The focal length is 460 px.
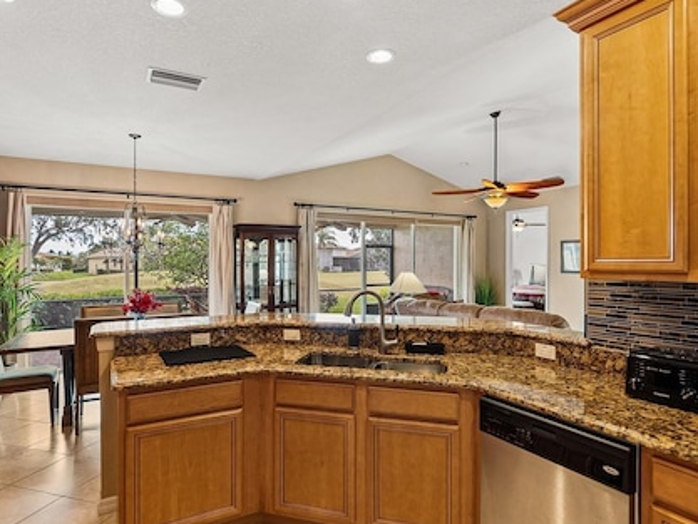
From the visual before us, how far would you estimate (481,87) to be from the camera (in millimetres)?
3977

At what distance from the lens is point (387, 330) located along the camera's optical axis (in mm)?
2712

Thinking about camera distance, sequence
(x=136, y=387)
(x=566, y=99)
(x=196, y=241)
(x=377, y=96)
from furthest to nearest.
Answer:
(x=196, y=241)
(x=566, y=99)
(x=377, y=96)
(x=136, y=387)

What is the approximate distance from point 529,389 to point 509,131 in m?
4.72

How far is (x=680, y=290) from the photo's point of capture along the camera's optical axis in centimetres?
198

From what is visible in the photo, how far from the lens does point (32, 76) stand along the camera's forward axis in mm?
2839

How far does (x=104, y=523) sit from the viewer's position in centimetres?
233

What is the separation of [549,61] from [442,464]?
3088 millimetres

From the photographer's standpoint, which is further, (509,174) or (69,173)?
(509,174)

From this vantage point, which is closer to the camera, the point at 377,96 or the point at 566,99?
the point at 377,96

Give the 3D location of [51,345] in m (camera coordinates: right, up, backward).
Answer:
(-2.39, -0.67, -3.56)

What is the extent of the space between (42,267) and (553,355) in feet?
18.2

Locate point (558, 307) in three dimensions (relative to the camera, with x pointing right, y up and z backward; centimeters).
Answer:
(322, -71, -735)

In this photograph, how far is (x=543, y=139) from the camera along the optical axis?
6.02m

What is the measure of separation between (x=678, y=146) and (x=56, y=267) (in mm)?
5997

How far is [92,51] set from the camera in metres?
2.53

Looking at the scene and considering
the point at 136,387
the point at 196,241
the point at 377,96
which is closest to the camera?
the point at 136,387

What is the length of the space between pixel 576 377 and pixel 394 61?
6.78ft

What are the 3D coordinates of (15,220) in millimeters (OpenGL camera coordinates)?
(-3704, 461, -4957)

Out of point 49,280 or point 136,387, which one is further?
point 49,280

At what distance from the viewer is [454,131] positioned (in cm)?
606

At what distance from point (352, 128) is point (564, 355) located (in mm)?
2950

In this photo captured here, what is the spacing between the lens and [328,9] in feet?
7.34
